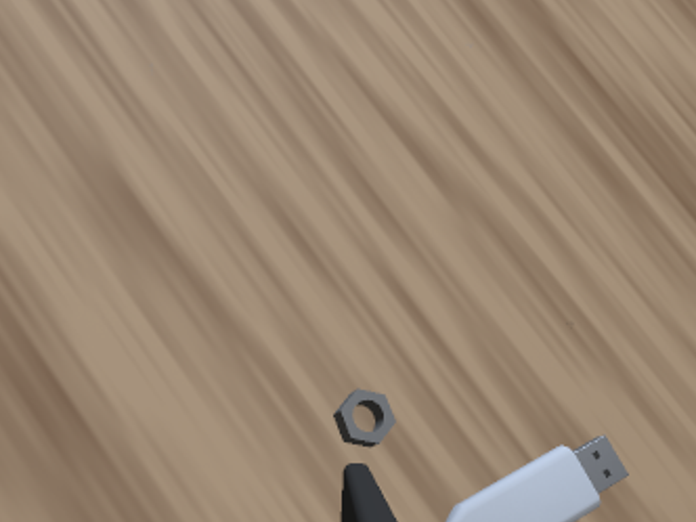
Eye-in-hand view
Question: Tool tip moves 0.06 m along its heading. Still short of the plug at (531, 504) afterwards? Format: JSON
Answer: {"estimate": false}

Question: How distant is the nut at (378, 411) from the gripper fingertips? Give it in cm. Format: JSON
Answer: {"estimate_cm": 7.3}

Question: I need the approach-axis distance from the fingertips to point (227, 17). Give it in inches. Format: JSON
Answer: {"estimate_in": 4.3}

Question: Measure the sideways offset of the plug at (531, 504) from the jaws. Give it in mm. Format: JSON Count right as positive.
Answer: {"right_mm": 90}

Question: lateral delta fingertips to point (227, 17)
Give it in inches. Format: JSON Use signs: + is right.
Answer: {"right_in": 0.4}

